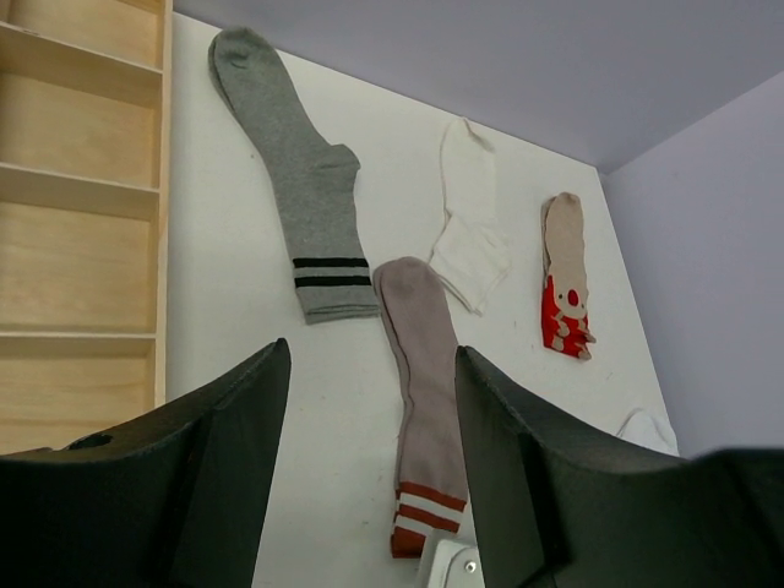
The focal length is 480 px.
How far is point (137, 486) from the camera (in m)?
0.06
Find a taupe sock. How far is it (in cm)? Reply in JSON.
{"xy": [431, 486], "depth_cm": 44.3}
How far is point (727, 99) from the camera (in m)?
0.69
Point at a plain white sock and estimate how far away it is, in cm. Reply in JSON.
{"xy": [472, 262], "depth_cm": 56.1}
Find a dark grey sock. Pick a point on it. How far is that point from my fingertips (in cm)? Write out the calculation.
Where the fingertips would meet: pixel (371, 354), depth ~ 14.9 cm
Dark grey sock: pixel (311, 170), depth ~ 47.3 cm
Forward = object depth - fingertip depth = 47.3 - 14.9 = 32.4 cm
Right of the fingertips ~ -7.2 cm
Down from the fingertips ~ -14.2 cm
Distance = sqrt(forward**2 + right**2 + down**2) = sqrt(32.4**2 + (-7.2)**2 + (-14.2)**2) = 36.1 cm
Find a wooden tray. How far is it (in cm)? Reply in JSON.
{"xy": [86, 64], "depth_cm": 36.1}
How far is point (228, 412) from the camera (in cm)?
9.5
